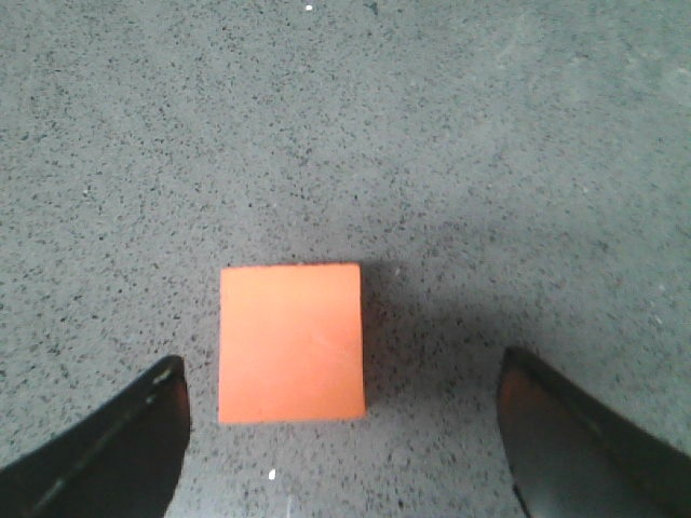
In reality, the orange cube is 5.8 centimeters wide.
